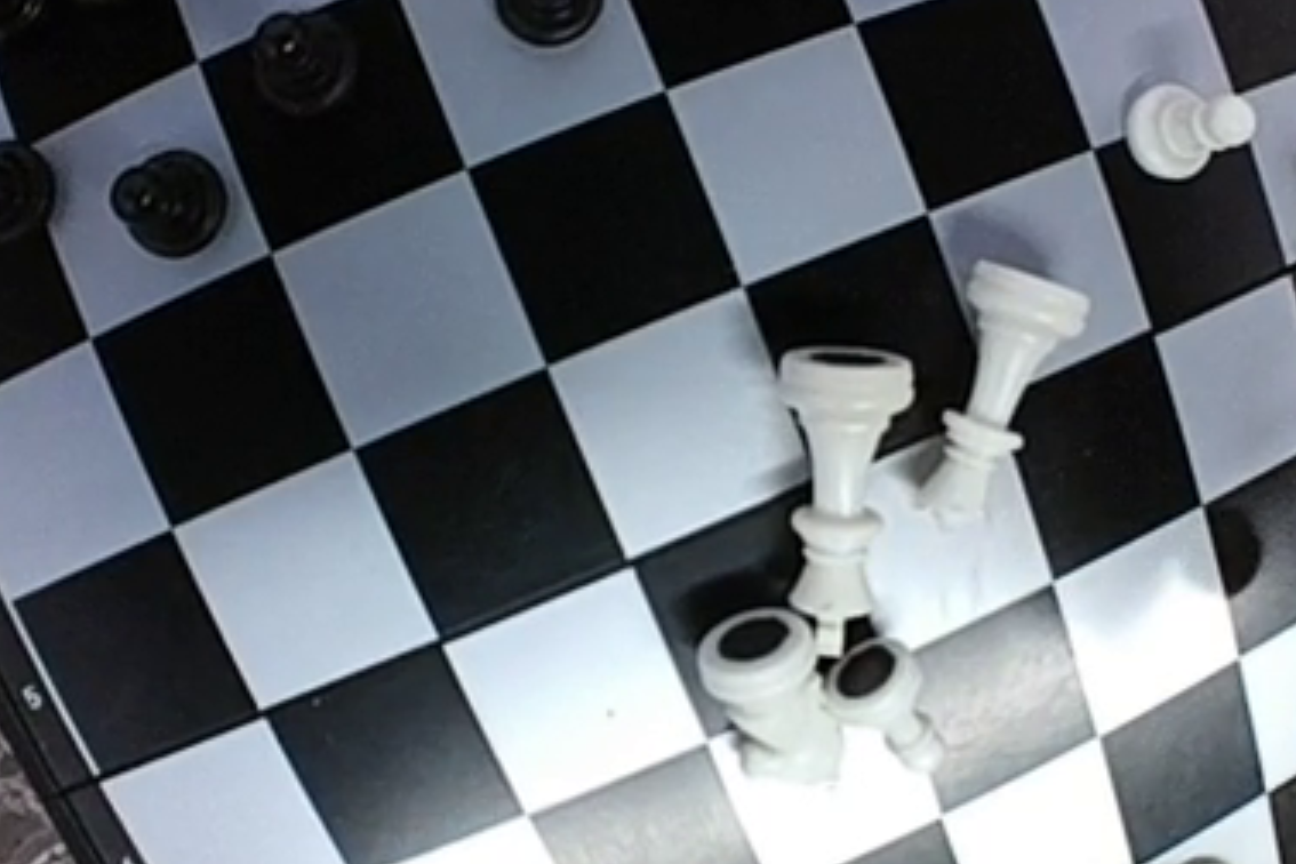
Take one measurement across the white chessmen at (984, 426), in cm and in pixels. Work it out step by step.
Actual span ~ 3.8 cm
Endpoints: (953, 522), (1034, 278)
Apparent span = sqrt((1034 - 953)**2 + (522 - 278)**2) = 257 px
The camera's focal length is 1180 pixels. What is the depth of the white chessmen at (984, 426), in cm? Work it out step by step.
Depth = focal length * actual span / apparent span = 1180 * 3.8 / 257 = 17.4 cm
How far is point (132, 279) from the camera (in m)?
0.162
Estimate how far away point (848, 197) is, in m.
0.176
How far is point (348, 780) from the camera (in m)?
0.177
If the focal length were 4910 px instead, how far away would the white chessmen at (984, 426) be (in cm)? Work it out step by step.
Depth = focal length * actual span / apparent span = 4910 * 3.8 / 257 = 72.6 cm
